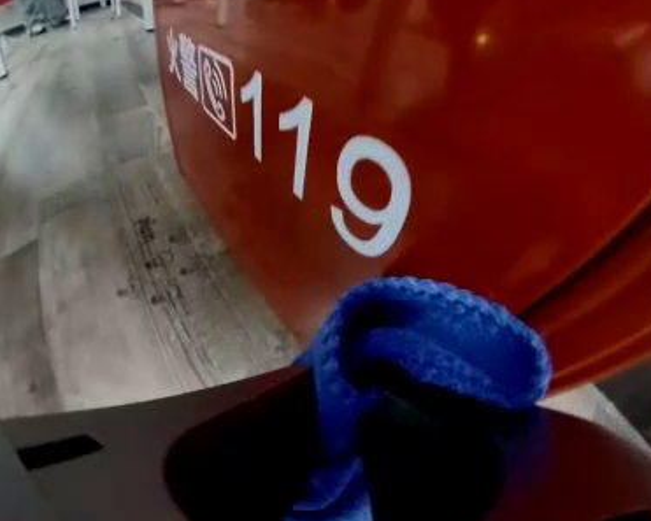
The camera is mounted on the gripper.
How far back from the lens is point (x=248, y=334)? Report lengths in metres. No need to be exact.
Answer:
Roughly 0.21 meters.
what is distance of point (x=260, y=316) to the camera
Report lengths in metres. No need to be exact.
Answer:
Roughly 0.22 meters.
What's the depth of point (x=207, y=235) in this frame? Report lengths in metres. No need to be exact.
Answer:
Roughly 0.26 meters.
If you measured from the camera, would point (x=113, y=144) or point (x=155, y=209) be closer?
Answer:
Point (x=155, y=209).
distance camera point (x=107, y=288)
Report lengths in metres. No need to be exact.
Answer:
Roughly 0.21 meters.
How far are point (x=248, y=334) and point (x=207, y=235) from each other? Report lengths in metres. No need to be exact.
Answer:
Roughly 0.11 meters.
